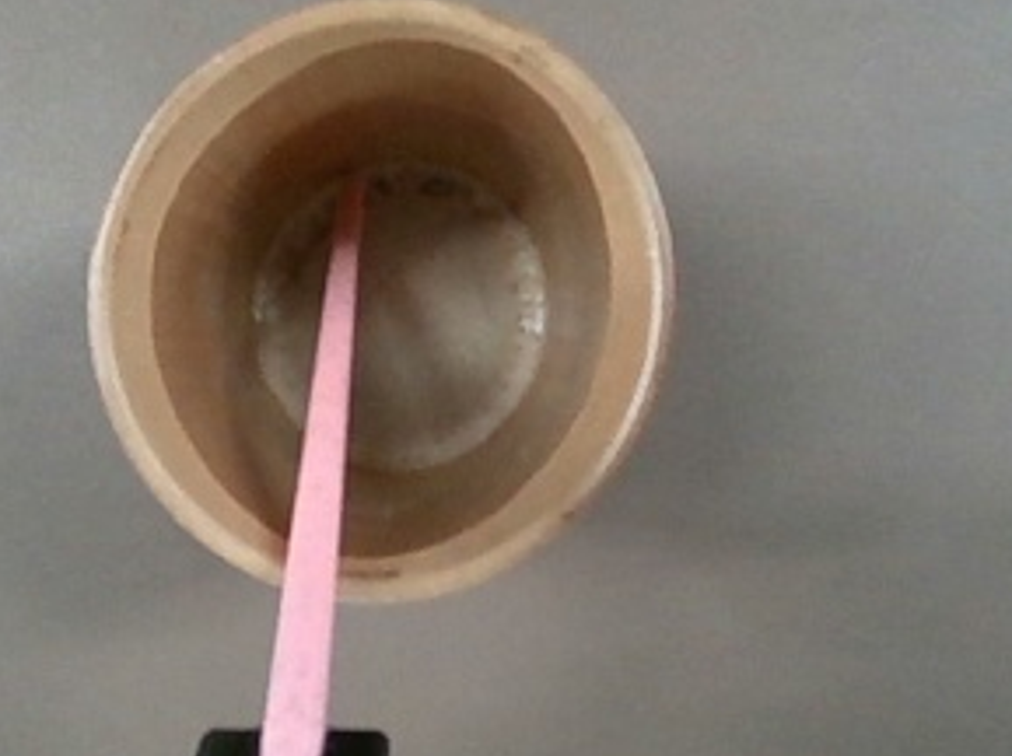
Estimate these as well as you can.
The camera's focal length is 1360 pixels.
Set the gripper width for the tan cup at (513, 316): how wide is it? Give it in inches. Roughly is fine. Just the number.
3
